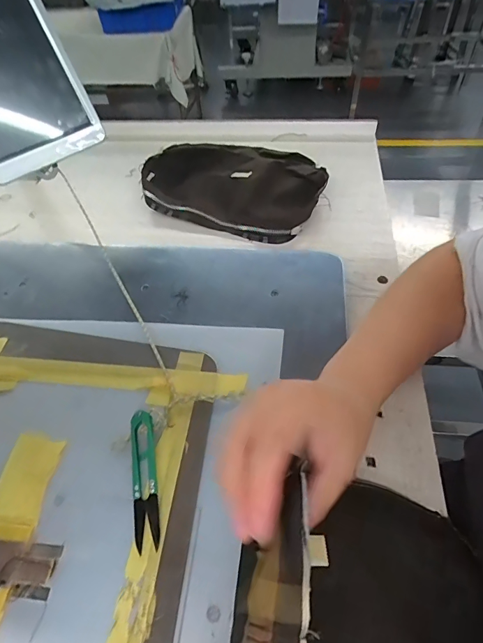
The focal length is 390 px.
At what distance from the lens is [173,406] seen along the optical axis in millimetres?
356

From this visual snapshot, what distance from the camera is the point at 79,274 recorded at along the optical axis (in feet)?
1.54

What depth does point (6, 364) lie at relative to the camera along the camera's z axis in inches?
15.73

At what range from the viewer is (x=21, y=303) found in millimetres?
454

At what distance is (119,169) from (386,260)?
46.6 cm

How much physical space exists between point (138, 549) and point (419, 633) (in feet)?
0.65

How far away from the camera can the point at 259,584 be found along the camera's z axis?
0.593 ft

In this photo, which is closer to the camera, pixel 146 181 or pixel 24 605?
pixel 24 605

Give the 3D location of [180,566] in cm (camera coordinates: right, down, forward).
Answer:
(-4.4, 17.7, 28.4)

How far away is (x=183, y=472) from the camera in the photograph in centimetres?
32.4

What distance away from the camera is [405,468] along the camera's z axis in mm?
325

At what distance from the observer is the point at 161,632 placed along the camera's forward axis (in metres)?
0.26

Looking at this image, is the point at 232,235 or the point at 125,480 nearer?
the point at 125,480

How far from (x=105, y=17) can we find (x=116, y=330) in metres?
2.24

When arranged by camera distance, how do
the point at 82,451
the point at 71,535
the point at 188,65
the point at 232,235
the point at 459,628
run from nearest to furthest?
the point at 459,628 < the point at 71,535 < the point at 82,451 < the point at 232,235 < the point at 188,65

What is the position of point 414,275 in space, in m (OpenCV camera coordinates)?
(0.148, -0.040, 0.335)

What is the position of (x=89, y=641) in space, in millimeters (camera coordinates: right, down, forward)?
(-102, 215, 264)

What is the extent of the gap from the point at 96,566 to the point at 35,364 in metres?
0.20

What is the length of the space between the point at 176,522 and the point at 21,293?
32.3cm

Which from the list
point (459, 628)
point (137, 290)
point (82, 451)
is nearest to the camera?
point (459, 628)

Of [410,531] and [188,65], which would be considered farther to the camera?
[188,65]

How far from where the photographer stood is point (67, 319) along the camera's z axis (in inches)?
17.19

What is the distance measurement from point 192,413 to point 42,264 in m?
0.28
